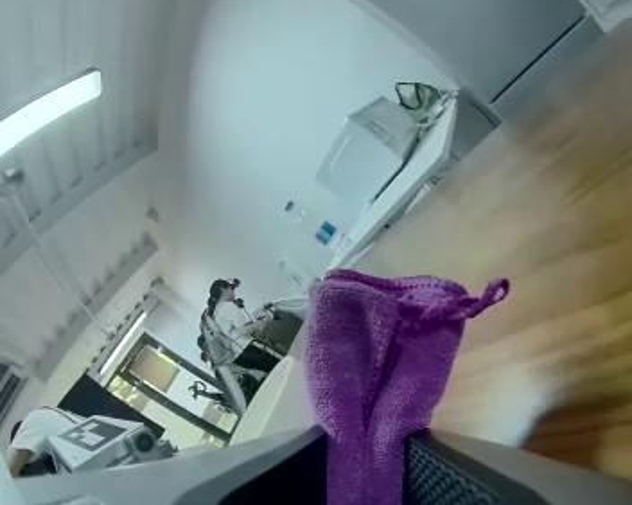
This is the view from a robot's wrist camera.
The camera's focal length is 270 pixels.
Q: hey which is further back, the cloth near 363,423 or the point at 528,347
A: That would be the point at 528,347.
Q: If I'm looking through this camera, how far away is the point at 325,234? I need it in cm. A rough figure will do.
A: Maybe 82 centimeters.
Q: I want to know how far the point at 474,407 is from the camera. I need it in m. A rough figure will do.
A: Estimated at 0.12 meters.
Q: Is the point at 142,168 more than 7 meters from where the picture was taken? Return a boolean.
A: False
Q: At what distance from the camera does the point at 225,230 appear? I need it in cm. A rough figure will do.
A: Around 315 centimeters.
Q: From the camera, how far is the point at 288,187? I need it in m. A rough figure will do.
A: Around 2.36 meters.
